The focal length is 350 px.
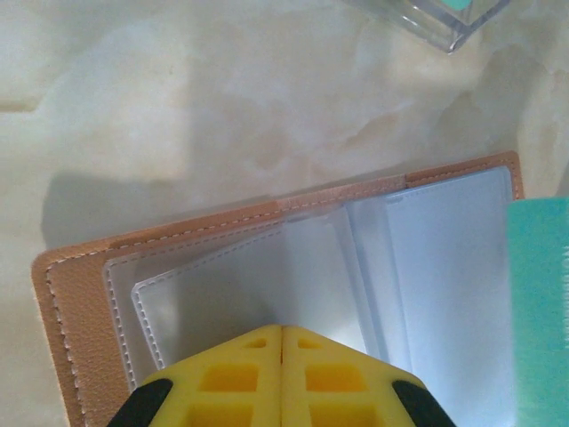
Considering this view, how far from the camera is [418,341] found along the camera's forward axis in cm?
11.7

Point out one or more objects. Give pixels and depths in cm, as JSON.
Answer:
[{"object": "marbled table", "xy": [178, 89], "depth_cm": 8.6}, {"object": "thin teal card", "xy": [540, 302], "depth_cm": 12.6}]

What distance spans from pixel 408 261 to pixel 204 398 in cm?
8.0

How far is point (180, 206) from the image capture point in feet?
0.286

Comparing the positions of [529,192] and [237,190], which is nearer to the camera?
[237,190]

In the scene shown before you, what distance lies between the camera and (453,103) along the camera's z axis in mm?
123

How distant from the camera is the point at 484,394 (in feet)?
0.434

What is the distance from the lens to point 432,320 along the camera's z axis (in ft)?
0.391

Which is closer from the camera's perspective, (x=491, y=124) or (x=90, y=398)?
(x=90, y=398)

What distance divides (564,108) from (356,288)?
129mm

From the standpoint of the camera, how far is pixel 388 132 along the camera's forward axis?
11.2 cm

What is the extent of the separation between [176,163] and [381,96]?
0.067 meters

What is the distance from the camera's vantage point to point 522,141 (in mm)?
139

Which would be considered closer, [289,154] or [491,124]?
[289,154]

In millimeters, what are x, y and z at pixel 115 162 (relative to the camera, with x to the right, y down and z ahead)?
(-38, -13, 81)

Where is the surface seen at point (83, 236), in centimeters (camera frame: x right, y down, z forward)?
(-4.4, 0.4, 7.9)

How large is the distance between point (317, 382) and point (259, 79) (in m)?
0.075

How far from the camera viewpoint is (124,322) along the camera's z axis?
8.3cm
